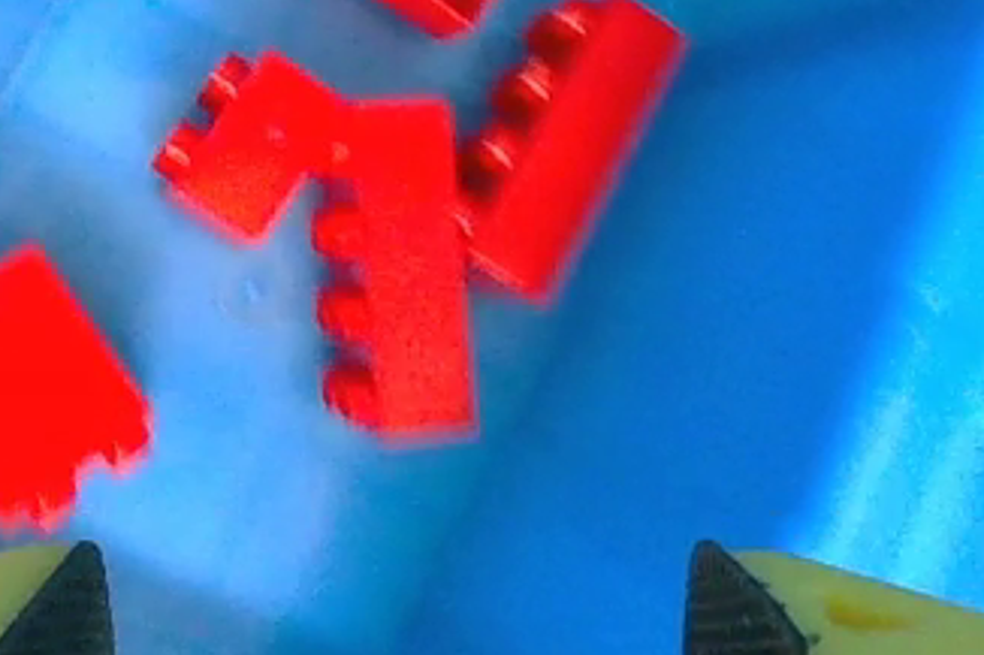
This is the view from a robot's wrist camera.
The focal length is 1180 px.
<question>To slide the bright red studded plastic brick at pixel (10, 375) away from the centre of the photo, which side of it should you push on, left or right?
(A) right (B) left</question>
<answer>(A) right</answer>
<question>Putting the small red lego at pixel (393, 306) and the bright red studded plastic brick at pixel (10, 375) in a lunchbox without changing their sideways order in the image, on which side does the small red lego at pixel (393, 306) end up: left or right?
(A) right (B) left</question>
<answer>(A) right</answer>
